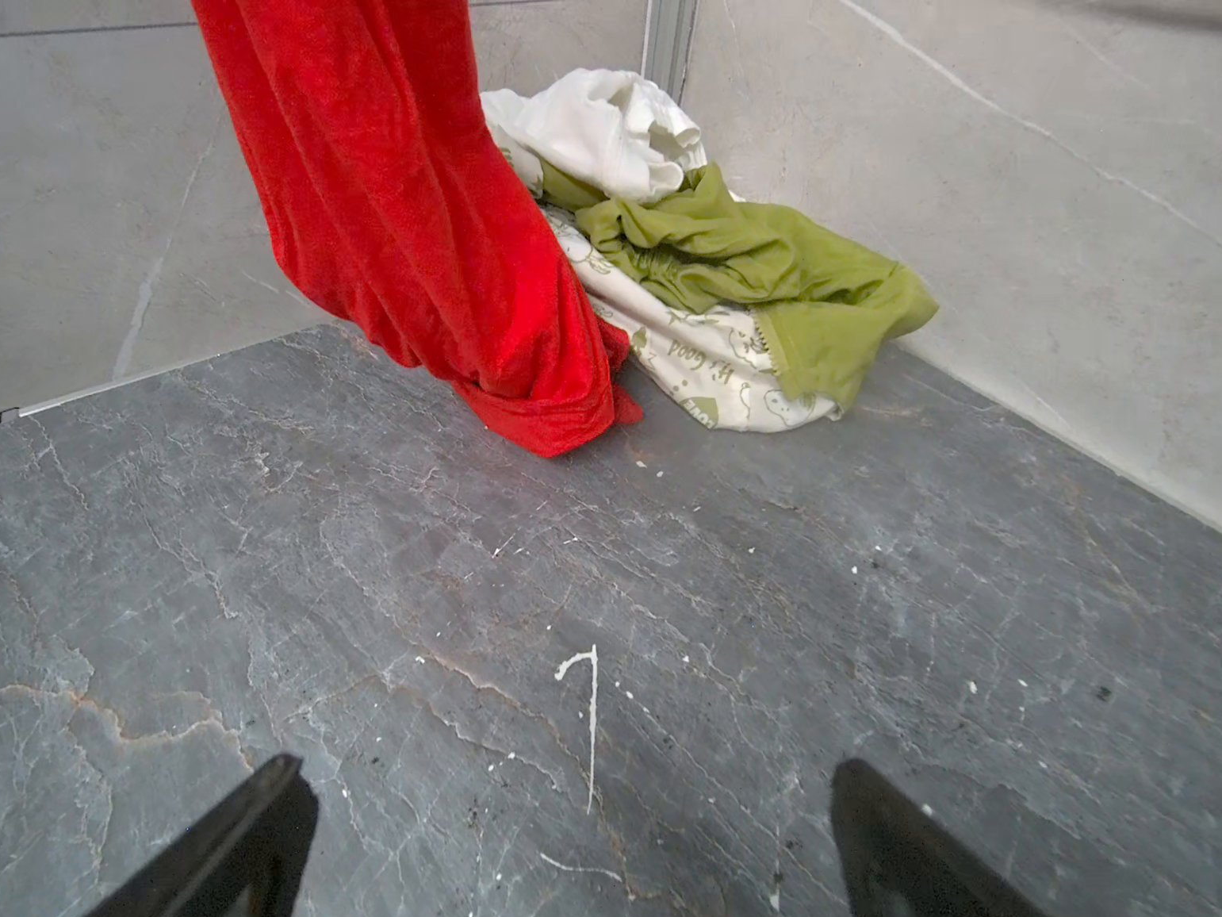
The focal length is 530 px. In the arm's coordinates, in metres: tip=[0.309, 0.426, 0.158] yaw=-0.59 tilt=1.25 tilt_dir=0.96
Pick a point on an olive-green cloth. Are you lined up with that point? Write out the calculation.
Olive-green cloth: pixel (706, 249)
Where the gripper would land, going straight down: (544, 913)
Error right in the image ≈ 0.084 m
Error up in the image ≈ 0.269 m
Image right, in the arm's axes = (cos(yaw), sin(yaw)) = (cos(-0.59), sin(-0.59)) = (0.831, -0.556)
Image up, in the arm's axes = (-sin(yaw), cos(yaw)) = (0.556, 0.831)
Move = error right × image right + error up × image up = 0.084 × (0.831, -0.556) + 0.269 × (0.556, 0.831) = (0.219, 0.177) m
Target = tip + move = (0.309, 0.426) + (0.219, 0.177) = (0.528, 0.603) m
Distance to move = √(0.219² + 0.177²) = 0.282 m
Lined up (within 0.02 m)? 0.282 ≥ 0.02, so no
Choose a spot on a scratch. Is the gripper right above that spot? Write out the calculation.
Scratch: pixel (590, 652)
Where the gripper would land, going straight down: (544, 913)
Error right in the image ≈ 0.020 m
Error up in the image ≈ 0.098 m
Image right, in the arm's axes = (cos(yaw), sin(yaw)) = (cos(-0.59), sin(-0.59)) = (0.831, -0.556)
Image up, in the arm's axes = (-sin(yaw), cos(yaw)) = (0.556, 0.831)
Move = error right × image right + error up × image up = 0.020 × (0.831, -0.556) + 0.098 × (0.556, 0.831) = (0.071, 0.070) m
Target = tip + move = (0.309, 0.426) + (0.071, 0.070) = (0.380, 0.496) m
Distance to move = √(0.071² + 0.070²) = 0.100 m
Lined up (within 0.02 m)? 0.100 ≥ 0.02, so no
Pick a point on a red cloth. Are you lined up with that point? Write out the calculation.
Red cloth: pixel (410, 235)
Where the gripper would land, going straight down: (544, 913)
Error right in the image ≈ -0.061 m
Error up in the image ≈ 0.182 m
Image right, in the arm's axes = (cos(yaw), sin(yaw)) = (cos(-0.59), sin(-0.59)) = (0.831, -0.556)
Image up, in the arm's axes = (-sin(yaw), cos(yaw)) = (0.556, 0.831)
Move = error right × image right + error up × image up = -0.061 × (0.831, -0.556) + 0.182 × (0.556, 0.831) = (0.051, 0.185) m
Target = tip + move = (0.309, 0.426) + (0.051, 0.185) = (0.360, 0.611) m
Distance to move = √(0.051² + 0.185²) = 0.192 m
Lined up (within 0.02 m)? 0.192 ≥ 0.02, so no
